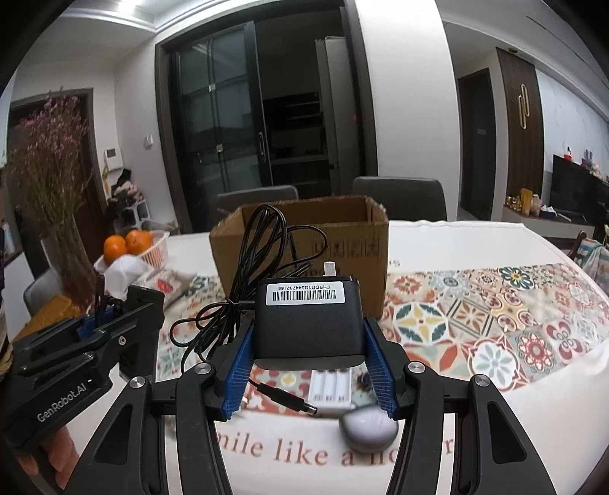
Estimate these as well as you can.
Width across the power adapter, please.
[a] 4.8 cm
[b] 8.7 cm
a
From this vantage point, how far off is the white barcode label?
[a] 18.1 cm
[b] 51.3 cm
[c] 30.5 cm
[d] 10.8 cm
d
